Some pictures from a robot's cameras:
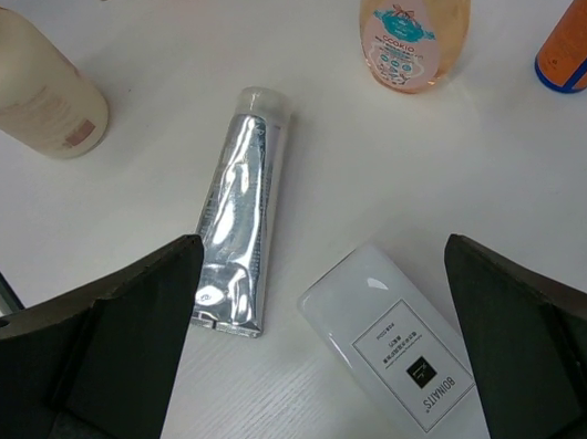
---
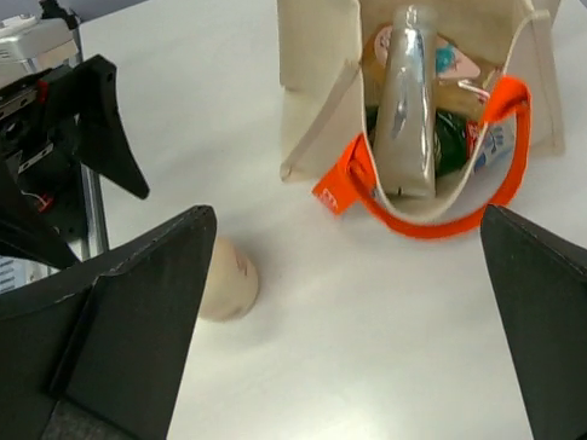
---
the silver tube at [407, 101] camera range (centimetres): 48.3
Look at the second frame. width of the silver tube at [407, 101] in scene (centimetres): 5.3
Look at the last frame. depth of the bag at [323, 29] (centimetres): 44.4
